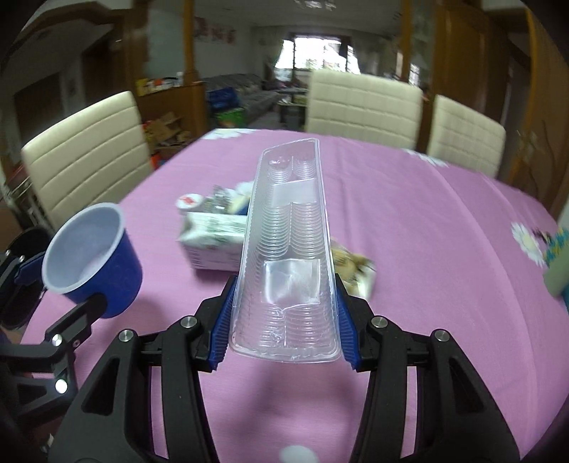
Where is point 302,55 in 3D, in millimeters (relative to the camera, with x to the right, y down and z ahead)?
(467, -4347, 4247)

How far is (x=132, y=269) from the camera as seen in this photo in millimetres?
121

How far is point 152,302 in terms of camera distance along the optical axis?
0.184 meters

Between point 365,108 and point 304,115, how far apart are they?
2.644m

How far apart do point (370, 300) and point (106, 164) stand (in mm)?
672

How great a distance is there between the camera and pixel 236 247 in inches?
7.20

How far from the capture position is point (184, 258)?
23.0 centimetres

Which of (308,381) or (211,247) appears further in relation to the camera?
(211,247)

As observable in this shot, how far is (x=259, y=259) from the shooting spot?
136mm

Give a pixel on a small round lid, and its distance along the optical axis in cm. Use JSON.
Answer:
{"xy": [189, 201], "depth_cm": 29.3}

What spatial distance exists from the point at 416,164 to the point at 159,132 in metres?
2.321

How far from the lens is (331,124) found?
678 mm

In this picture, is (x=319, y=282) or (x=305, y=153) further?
(x=305, y=153)

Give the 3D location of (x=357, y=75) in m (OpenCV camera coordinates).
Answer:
(0.244, -0.509, 0.568)

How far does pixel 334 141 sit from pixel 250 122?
10.306 feet

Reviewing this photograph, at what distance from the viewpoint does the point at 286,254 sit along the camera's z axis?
13.9cm

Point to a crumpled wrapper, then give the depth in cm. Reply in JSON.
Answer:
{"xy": [352, 267], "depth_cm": 18.6}

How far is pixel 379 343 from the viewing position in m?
0.066

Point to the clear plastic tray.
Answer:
(288, 242)
